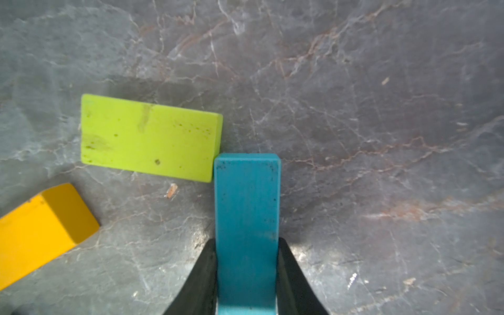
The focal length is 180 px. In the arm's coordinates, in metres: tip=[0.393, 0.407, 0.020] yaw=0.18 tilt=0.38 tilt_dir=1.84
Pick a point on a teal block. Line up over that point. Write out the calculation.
Teal block: pixel (247, 218)
Where the gripper would land: (248, 253)
Offset right in the picture ≈ -0.001 m
Offset up in the picture ≈ 0.025 m
Picture right, in the arm's axes = (cos(yaw), sin(yaw)) = (cos(0.18), sin(0.18)) = (0.984, 0.179)
Picture up, in the arm's axes = (-sin(yaw), cos(yaw)) = (-0.179, 0.984)
Move = offset right × picture right + offset up × picture up = -0.001 × (0.984, 0.179) + 0.025 × (-0.179, 0.984) = (-0.005, 0.024) m
Target = tip + move = (0.393, 0.407) + (-0.005, 0.024) = (0.388, 0.431) m
Length of the move = √((-0.005)² + 0.024²) = 0.025 m
Lined up already (within 0.02 m)? 0.025 ≥ 0.02, so no
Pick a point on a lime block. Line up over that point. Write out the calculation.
Lime block: pixel (148, 138)
Where the gripper would land: (248, 253)
Offset right in the picture ≈ -0.046 m
Offset up in the picture ≈ 0.057 m
Picture right, in the arm's axes = (cos(yaw), sin(yaw)) = (cos(0.18), sin(0.18)) = (0.984, 0.179)
Picture up, in the arm's axes = (-sin(yaw), cos(yaw)) = (-0.179, 0.984)
Move = offset right × picture right + offset up × picture up = -0.046 × (0.984, 0.179) + 0.057 × (-0.179, 0.984) = (-0.055, 0.048) m
Target = tip + move = (0.393, 0.407) + (-0.055, 0.048) = (0.338, 0.455) m
Length of the move = √((-0.055)² + 0.048²) = 0.073 m
Lined up already (within 0.02 m)? 0.073 ≥ 0.02, so no
